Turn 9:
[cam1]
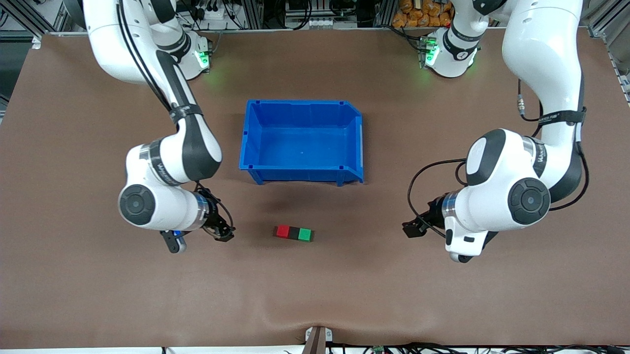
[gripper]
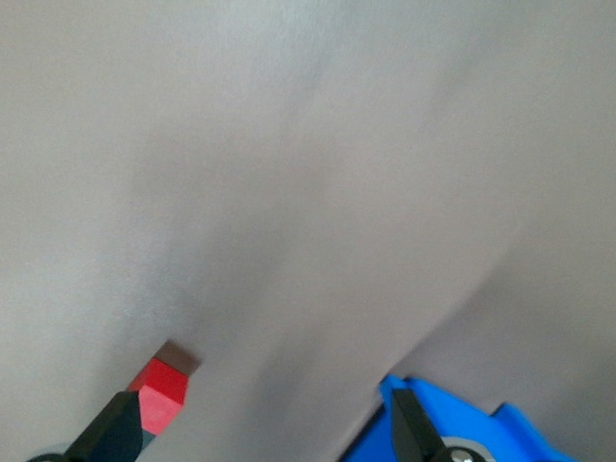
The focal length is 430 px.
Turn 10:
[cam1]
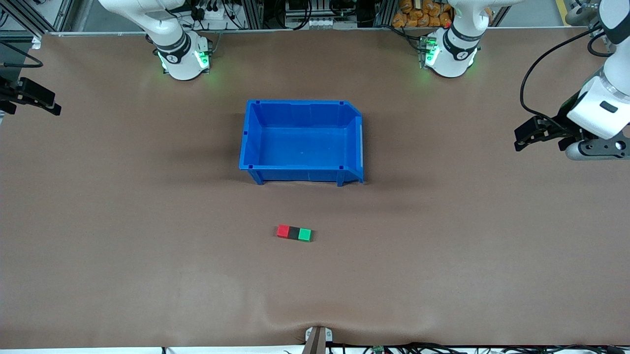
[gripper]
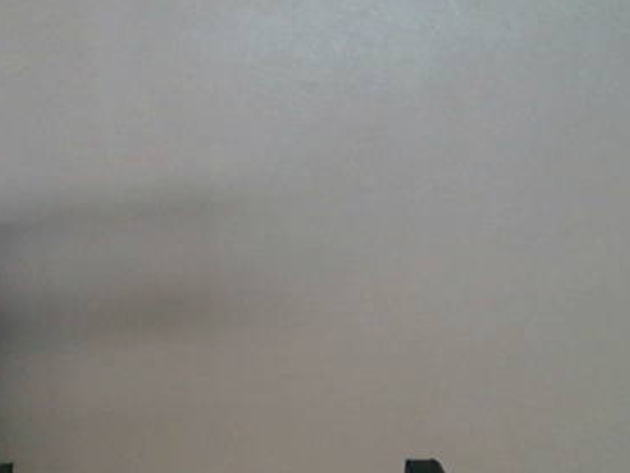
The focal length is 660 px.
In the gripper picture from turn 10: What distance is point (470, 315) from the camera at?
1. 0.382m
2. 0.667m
2.
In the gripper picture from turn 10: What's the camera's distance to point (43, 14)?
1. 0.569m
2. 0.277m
1.
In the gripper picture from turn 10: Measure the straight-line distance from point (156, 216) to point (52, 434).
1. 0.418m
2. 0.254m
2.
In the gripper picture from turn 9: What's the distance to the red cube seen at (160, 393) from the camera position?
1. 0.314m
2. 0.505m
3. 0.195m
1.
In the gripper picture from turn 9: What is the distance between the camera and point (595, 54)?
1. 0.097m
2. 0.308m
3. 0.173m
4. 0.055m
2.
